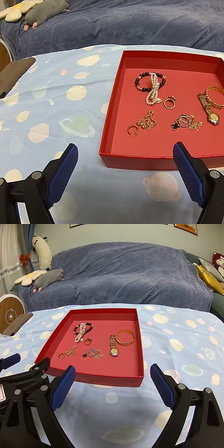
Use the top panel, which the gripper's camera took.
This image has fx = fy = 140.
What's the range from the camera to the light blue spotted cloth at (36, 114)? Give it in mm. Return JSON.
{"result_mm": 279}
What's the range from the camera to the gold watch at (209, 112)? Give it in mm. Return JSON.
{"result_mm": 220}
What's the range from the camera to the dark phone at (8, 78)? Give it in mm. Return JSON.
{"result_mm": 386}
What's the range from the camera to the spot at (84, 74)? Give it in mm. Return JSON.
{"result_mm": 343}
What's the range from the camera to the blue cover at (149, 11)? Give it in mm. Return JSON.
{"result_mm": 733}
What's the range from the camera to the spot at (127, 127)? Give it in mm. Return JSON.
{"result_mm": 227}
What's the distance from my viewpoint to the spot at (77, 208)? Give it in mm. Return JSON.
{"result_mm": 157}
Estimate the distance between the camera and the spot at (111, 8). Give it in mm. Return JSON.
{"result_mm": 903}
